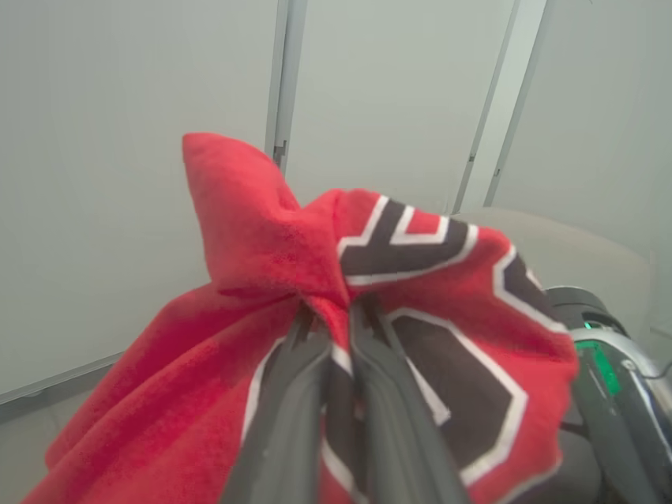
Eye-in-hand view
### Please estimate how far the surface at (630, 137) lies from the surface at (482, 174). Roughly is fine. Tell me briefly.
Roughly 53 cm.

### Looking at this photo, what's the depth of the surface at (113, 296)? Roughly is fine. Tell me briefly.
It's about 73 cm away.

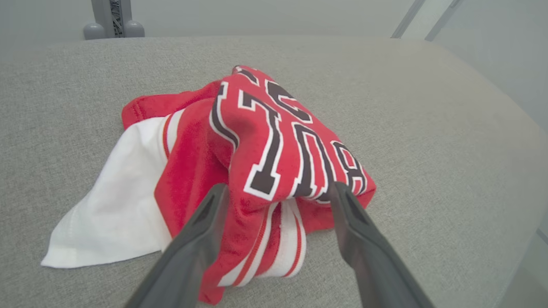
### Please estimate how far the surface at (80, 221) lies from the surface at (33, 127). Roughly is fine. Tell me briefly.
Roughly 9 cm.

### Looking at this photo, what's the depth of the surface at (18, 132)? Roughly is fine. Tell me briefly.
It's about 18 cm away.

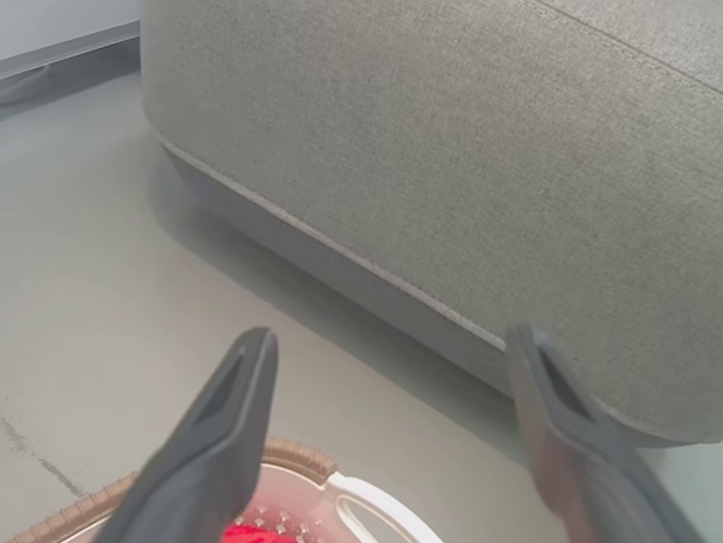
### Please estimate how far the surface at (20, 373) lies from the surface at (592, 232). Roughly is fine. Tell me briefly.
Roughly 45 cm.

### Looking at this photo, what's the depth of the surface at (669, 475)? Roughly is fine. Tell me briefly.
It's about 51 cm away.

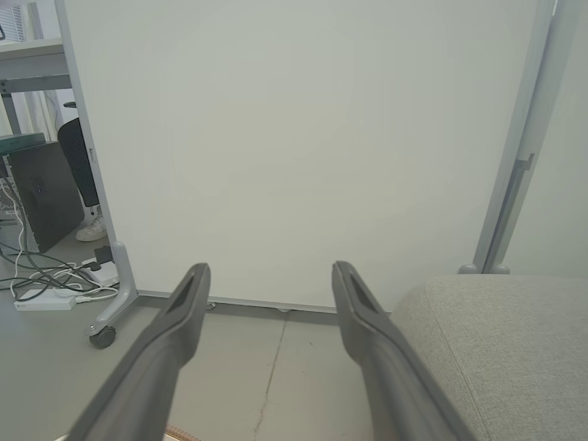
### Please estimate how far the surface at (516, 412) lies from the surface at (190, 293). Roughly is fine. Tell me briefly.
Roughly 32 cm.

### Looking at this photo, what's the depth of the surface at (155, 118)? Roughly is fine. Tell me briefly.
It's about 71 cm away.

